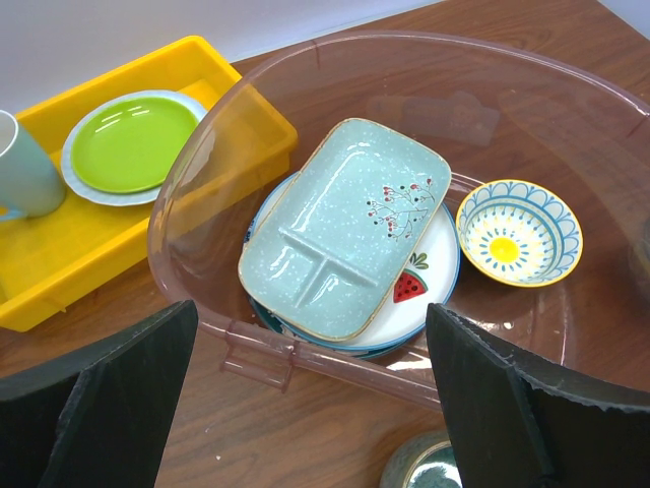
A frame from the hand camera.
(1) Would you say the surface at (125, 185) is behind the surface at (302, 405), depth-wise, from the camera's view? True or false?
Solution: true
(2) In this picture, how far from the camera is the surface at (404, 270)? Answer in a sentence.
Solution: The surface at (404, 270) appears at a camera distance of 38.8 cm.
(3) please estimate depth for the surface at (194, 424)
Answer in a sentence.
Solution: Judging by eye, the surface at (194, 424) is 36.6 cm from the camera.
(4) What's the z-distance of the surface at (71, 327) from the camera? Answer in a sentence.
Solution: Seen from the camera, the surface at (71, 327) lies at a depth of 40.9 cm.
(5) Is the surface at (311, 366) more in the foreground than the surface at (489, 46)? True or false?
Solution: true
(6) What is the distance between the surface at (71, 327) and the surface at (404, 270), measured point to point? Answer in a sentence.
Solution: The straight-line distance between the surface at (71, 327) and the surface at (404, 270) is 34.9 cm.
